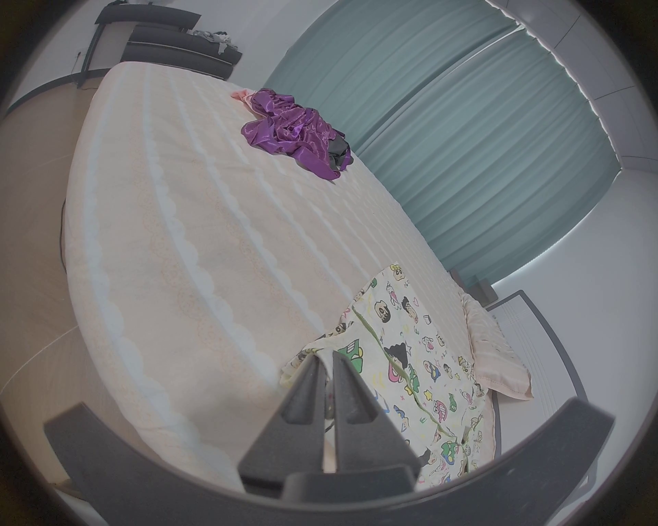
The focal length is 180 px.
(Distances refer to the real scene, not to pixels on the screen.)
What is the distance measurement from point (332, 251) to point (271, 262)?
11.6cm

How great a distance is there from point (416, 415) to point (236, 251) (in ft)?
1.064

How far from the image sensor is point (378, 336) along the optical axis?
0.763 feet

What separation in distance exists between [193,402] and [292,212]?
25.6 centimetres

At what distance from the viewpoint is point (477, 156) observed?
1014mm

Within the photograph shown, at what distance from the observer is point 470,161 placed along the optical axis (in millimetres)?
1056

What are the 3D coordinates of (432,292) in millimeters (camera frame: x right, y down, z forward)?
(365, 103, 562)

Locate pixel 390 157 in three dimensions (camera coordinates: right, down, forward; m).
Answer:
(0.534, -0.902, 1.329)

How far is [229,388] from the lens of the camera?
99 millimetres

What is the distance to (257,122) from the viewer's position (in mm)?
328

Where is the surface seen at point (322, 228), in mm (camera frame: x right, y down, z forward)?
(-9, -58, 299)

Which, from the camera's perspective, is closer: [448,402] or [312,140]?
[448,402]

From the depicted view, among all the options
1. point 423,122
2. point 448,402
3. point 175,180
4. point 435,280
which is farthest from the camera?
point 423,122

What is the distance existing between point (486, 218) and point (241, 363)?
1.800m

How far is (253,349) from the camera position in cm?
12.8

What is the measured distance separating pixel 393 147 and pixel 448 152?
18.05 inches

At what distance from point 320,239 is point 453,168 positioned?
1531 millimetres

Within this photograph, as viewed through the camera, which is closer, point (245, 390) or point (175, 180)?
point (245, 390)

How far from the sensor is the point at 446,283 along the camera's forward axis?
0.896 metres

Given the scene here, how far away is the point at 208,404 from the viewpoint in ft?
0.274

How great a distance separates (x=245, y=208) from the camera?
20.6 cm

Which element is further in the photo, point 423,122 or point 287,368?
point 423,122

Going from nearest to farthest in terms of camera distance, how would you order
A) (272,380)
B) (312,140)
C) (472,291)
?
(272,380)
(312,140)
(472,291)
